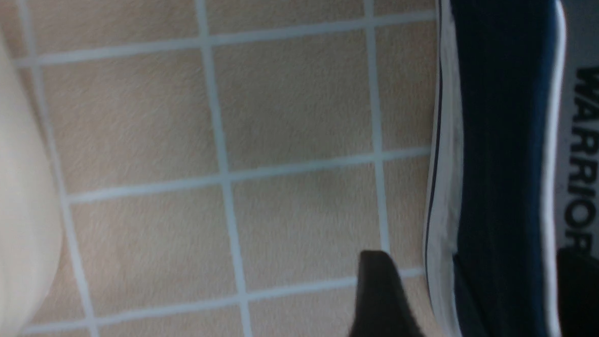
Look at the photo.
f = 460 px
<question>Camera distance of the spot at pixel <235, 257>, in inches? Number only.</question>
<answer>5.6</answer>
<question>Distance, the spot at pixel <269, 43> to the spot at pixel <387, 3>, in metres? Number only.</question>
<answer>0.035</answer>
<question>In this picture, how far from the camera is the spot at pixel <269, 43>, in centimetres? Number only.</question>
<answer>13.1</answer>
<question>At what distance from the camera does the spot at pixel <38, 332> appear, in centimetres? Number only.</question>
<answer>14.0</answer>
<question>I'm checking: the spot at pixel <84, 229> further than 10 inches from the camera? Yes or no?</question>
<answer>no</answer>
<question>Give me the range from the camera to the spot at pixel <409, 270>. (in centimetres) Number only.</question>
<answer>14.7</answer>
